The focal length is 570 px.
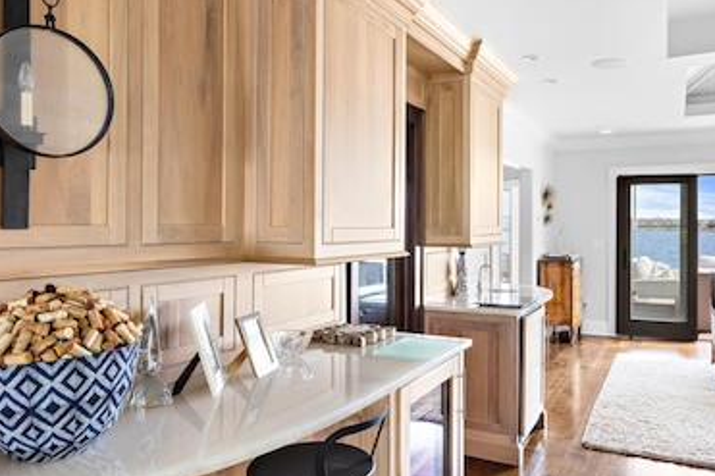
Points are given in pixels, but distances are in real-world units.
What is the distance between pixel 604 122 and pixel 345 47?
4654 mm

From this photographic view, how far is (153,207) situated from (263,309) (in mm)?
675

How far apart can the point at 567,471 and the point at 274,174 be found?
258 centimetres

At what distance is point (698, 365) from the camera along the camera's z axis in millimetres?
5538

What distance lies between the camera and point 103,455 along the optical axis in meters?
1.29

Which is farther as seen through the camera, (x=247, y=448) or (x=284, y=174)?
(x=284, y=174)

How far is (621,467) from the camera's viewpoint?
11.0ft

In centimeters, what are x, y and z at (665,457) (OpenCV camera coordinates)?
(191, 136, 343)

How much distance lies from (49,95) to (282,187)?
0.76 meters

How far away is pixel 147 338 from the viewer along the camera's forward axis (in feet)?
5.40

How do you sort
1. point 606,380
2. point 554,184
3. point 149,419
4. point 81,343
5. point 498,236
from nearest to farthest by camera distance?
point 81,343
point 149,419
point 498,236
point 606,380
point 554,184

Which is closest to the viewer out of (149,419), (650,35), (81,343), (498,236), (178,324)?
(81,343)

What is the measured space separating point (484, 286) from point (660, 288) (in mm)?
3695

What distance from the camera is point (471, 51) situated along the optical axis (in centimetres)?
326

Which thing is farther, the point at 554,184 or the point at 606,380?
the point at 554,184

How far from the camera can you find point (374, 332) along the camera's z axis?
7.93ft

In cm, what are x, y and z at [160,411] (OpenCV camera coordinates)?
(-53, 47, 159)

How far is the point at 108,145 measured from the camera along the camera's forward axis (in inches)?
62.8

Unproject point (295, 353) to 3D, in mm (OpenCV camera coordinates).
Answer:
(-211, 406, 2043)

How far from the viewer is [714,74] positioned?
5.03 metres

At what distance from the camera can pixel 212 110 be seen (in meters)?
1.92

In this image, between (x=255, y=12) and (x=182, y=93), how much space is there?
440 millimetres

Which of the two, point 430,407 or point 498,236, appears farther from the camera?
point 498,236
